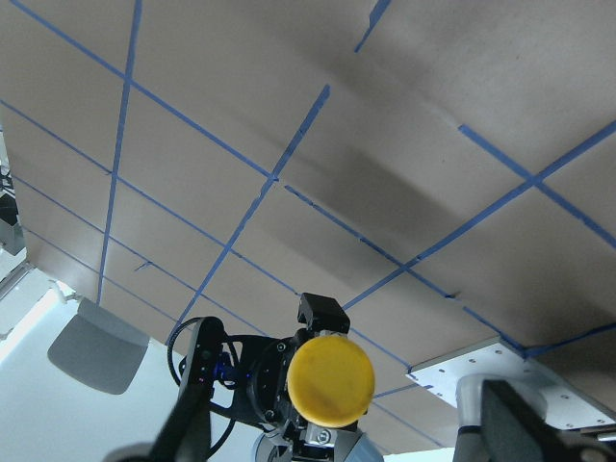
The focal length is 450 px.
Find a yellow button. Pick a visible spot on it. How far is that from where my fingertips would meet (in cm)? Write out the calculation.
Where the fingertips would meet: at (343, 393), depth ≈ 16.0 cm
Yellow button: at (330, 375), depth ≈ 28.2 cm
Ahead = object depth − fingertip depth = 28.2 − 16.0 = 12.2 cm
Right of the fingertips ≈ 0.1 cm
Down from the fingertips ≈ 3.2 cm
Total distance = √(ahead² + right² + down²) = √(12.2² + 0.1² + 3.2²) = 12.6 cm
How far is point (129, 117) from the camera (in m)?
0.67
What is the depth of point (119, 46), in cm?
57.3
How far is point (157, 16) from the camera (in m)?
0.52
